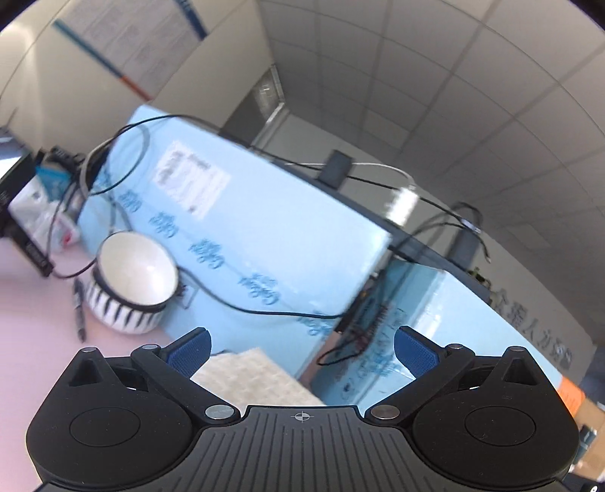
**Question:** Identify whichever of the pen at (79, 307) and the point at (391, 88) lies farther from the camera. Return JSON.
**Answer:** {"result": "point at (391, 88)"}

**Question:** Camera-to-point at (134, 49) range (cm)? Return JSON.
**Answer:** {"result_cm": 122.0}

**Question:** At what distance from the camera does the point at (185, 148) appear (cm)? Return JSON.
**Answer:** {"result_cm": 36.5}

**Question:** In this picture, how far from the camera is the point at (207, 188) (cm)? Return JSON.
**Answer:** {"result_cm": 35.8}

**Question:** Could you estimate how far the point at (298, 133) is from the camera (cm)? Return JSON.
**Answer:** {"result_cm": 400.2}

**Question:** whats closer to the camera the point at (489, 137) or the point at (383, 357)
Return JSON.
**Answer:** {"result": "point at (383, 357)"}

